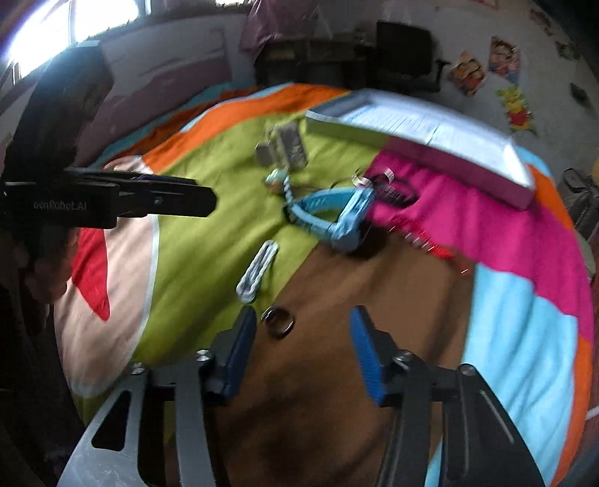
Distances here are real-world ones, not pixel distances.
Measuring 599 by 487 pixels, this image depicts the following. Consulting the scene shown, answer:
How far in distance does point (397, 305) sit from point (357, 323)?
0.206 feet

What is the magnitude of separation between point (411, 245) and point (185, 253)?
199 millimetres

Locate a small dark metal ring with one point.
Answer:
[279, 321]

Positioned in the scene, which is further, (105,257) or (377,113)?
(377,113)

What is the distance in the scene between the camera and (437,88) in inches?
40.49

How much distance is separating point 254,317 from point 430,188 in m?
0.241

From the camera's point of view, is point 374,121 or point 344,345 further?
point 374,121

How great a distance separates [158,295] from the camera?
160mm

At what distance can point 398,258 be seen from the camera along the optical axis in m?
0.178

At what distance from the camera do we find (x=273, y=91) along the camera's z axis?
0.587m

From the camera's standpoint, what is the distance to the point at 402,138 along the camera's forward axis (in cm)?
24.5

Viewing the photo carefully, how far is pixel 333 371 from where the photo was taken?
0.128m

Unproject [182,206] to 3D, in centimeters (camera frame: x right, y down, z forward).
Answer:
(-7.2, -2.8, 12.5)

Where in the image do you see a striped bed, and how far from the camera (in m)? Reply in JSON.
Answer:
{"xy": [431, 300], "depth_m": 0.149}

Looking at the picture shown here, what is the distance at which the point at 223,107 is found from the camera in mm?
429

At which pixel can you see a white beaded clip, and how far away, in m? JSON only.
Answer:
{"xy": [258, 272], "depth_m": 0.180}

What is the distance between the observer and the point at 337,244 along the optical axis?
0.187m

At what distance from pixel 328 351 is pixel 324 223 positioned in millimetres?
101

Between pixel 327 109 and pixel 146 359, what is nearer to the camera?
pixel 146 359

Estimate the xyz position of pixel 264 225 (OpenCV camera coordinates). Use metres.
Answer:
(-0.035, -0.026, 0.214)

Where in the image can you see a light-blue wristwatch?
[337, 214]

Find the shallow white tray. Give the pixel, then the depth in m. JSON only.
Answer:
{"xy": [423, 131], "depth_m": 0.324}
